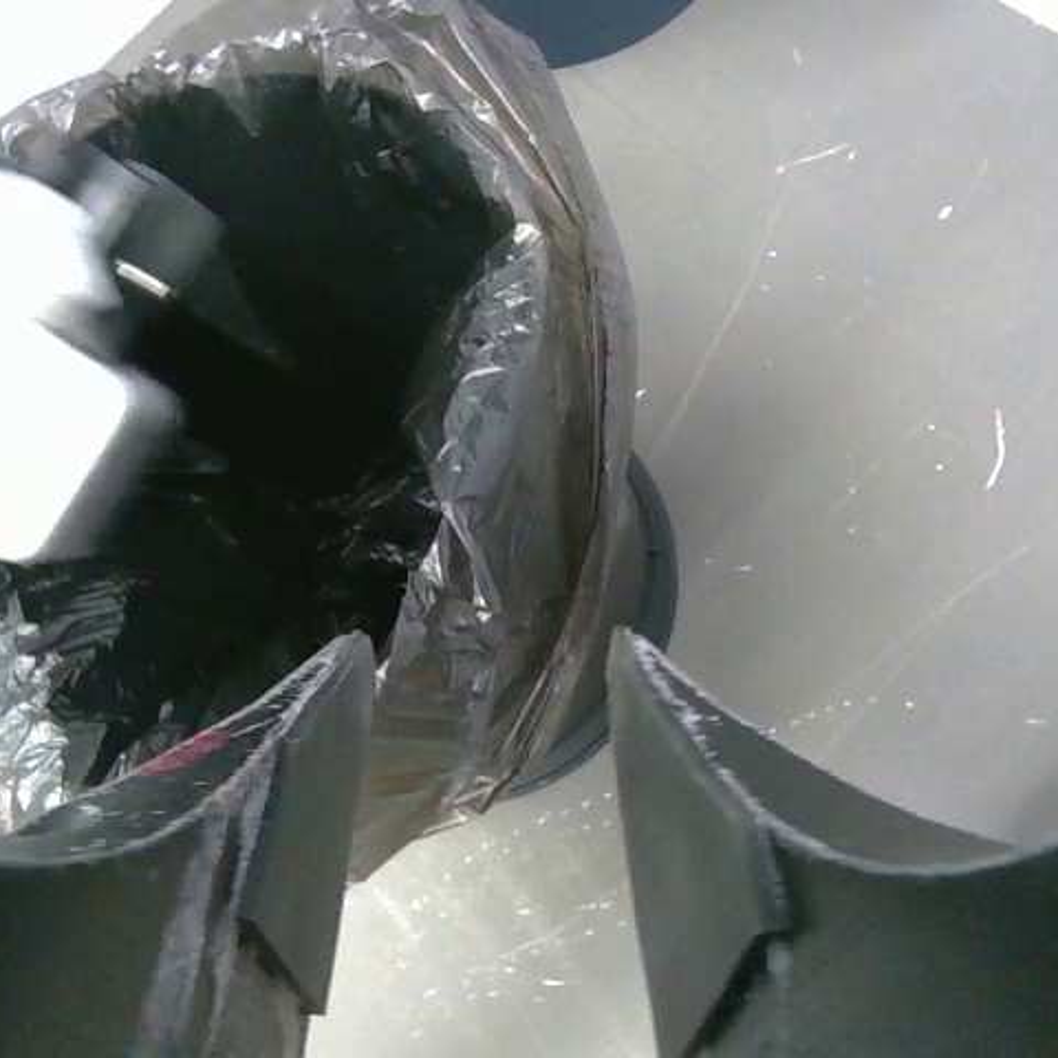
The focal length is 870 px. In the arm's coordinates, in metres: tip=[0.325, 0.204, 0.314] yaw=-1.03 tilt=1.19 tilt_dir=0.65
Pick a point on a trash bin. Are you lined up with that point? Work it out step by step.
Trash bin: pixel (490, 450)
Going straight down, the gripper lands at: (644, 757)
Error right in the image ~ -0.007 m
Error up in the image ~ 0.050 m
Image right, in the arm's axes = (cos(yaw), sin(yaw)) = (cos(-1.03), sin(-1.03)) = (0.515, -0.857)
Image up, in the arm's axes = (-sin(yaw), cos(yaw)) = (0.857, 0.515)
Move = error right * image right + error up * image up = -0.007 * (0.515, -0.857) + 0.050 * (0.857, 0.515) = (0.039, 0.032) m
New position = tip + move = (0.325, 0.204) + (0.039, 0.032) = (0.364, 0.236) m
Length of the move = sqrt(0.039**2 + 0.032**2) = 0.050 m
Lined up (within 0.02 m)? 0.050 >= 0.02, so no
